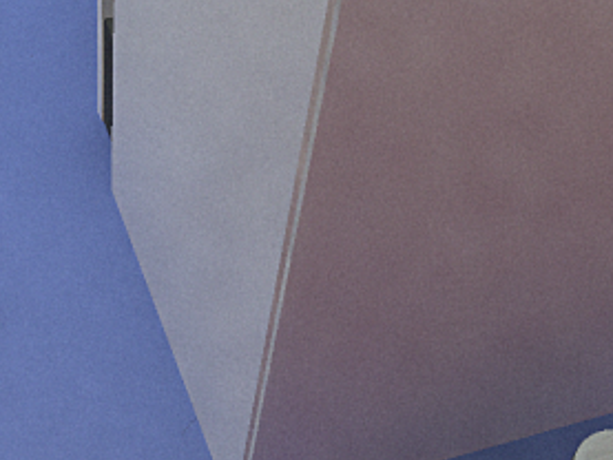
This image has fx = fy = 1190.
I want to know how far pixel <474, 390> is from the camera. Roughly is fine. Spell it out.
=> Six hundred seventy-four millimetres
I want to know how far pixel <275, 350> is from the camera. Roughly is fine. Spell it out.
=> Five hundred fifty-nine millimetres
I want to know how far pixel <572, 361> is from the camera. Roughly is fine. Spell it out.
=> Six hundred ninety-one millimetres
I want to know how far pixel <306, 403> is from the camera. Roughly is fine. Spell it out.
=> Six hundred twelve millimetres
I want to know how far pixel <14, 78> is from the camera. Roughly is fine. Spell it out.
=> Eight hundred eighty-five millimetres
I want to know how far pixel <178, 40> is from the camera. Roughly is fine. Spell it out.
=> Five hundred eighty millimetres
